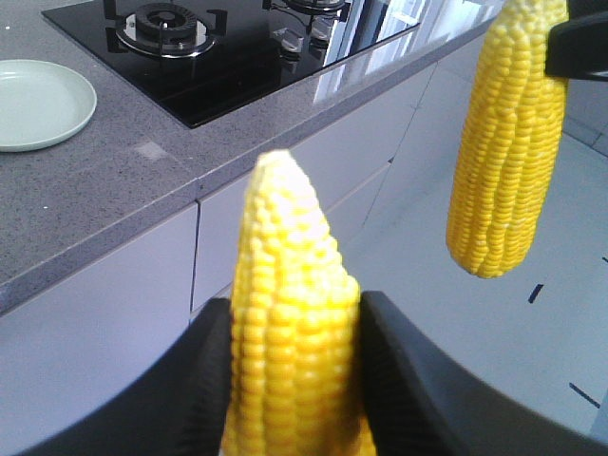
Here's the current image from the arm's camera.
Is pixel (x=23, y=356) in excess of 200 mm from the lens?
yes

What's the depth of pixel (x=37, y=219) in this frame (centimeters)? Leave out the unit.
53.8

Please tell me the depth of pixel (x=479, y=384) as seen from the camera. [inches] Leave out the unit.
3.0

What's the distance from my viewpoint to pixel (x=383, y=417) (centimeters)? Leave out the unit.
9.3

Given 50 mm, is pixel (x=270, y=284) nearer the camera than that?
no

